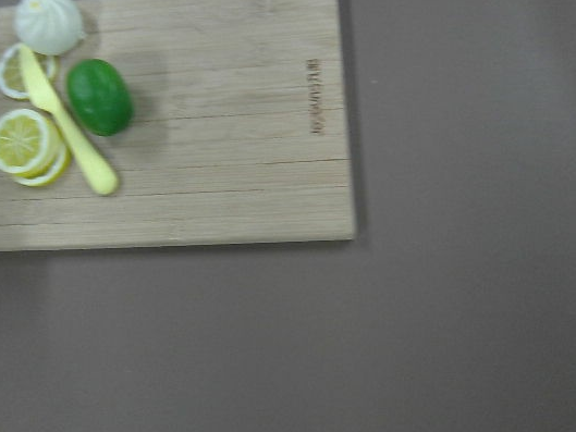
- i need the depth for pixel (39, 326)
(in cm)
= 42.8
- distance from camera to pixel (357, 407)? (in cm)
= 38.5
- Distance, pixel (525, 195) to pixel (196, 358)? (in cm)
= 29.2
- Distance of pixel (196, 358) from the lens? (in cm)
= 40.7
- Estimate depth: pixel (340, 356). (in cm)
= 39.5
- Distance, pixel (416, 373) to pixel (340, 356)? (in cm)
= 5.8
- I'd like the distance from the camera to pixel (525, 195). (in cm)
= 40.5
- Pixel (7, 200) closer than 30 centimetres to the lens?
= no
